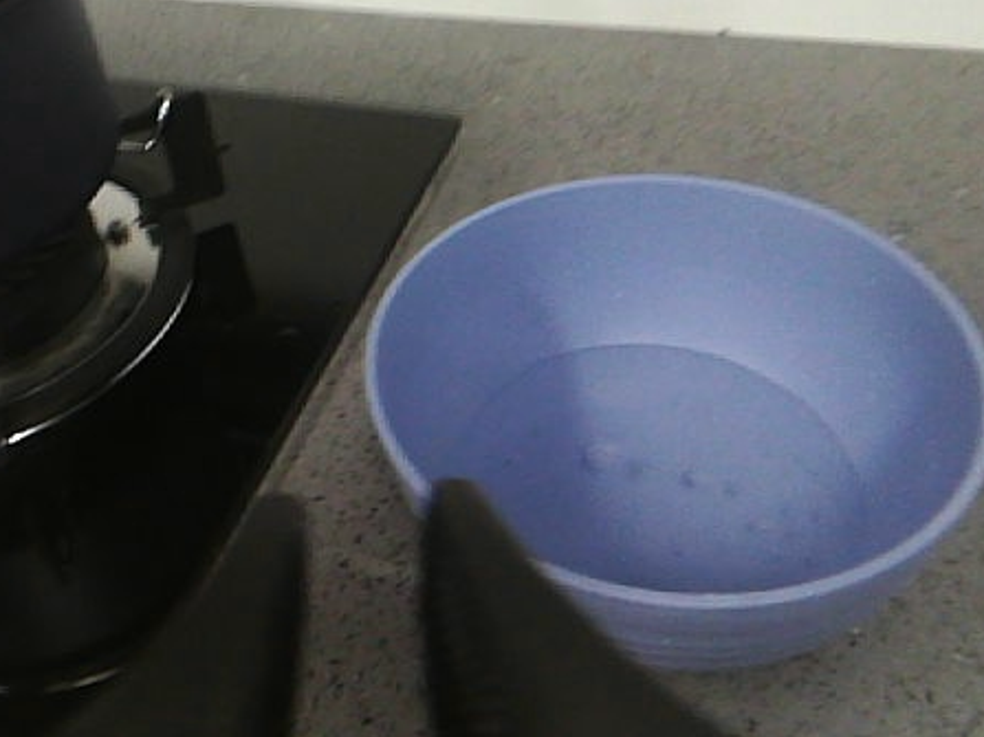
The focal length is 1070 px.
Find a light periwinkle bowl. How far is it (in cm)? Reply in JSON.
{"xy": [725, 408], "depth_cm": 32.3}
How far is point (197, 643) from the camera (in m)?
0.082
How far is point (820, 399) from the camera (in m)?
0.310
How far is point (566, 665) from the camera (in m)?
0.078
